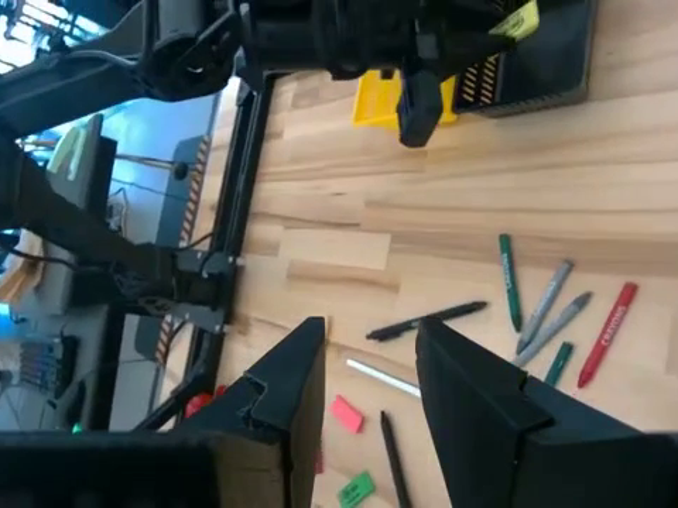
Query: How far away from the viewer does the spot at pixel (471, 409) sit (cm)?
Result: 7.6 centimeters.
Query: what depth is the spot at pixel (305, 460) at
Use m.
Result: 0.075 meters.
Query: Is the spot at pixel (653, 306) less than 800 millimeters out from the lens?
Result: Yes.
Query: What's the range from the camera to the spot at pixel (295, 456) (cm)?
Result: 6.5 centimeters.
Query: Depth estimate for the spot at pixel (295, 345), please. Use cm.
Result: 8.8 centimeters.
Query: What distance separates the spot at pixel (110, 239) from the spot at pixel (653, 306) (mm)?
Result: 565 millimeters.
